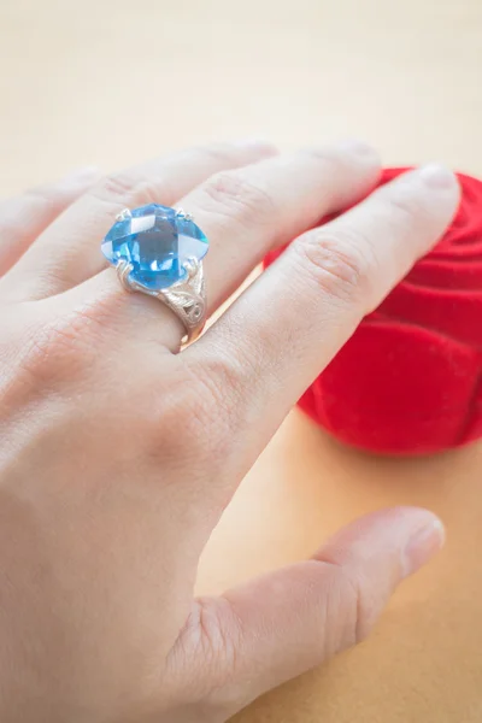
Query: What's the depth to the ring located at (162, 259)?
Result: 198 mm
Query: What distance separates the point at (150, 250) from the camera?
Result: 198 mm
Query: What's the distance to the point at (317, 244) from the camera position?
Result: 212 mm
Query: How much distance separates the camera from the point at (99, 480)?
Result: 187 mm
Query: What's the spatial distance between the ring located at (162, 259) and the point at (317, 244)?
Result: 30 mm
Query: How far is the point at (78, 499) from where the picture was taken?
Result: 186 mm
